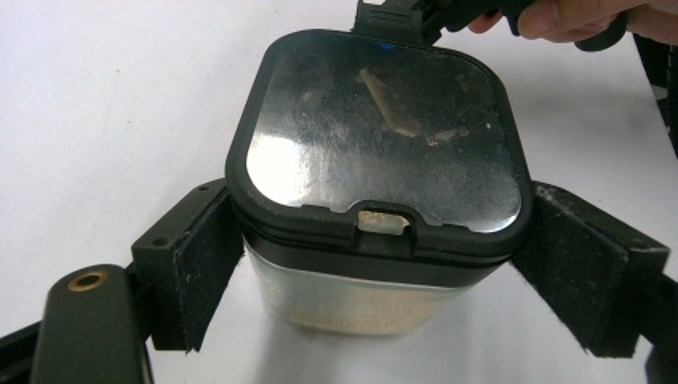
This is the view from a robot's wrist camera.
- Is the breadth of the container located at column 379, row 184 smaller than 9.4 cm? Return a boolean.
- True
